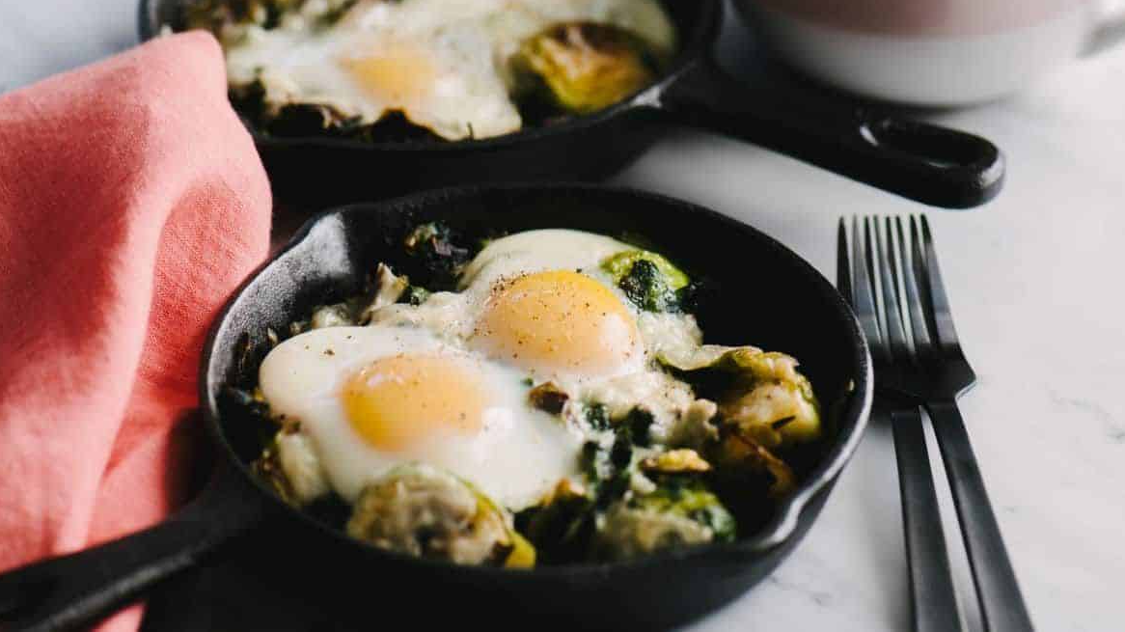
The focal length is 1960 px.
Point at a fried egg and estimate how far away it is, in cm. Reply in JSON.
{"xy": [560, 322], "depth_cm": 50.3}
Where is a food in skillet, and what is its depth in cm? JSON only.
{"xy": [526, 405], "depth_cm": 48.7}
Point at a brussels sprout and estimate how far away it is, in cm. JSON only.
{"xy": [436, 519], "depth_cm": 44.5}
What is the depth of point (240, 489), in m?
0.445
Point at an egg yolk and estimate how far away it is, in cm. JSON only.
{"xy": [558, 323], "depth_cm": 50.3}
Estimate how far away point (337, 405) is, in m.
0.482
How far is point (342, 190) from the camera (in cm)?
59.1
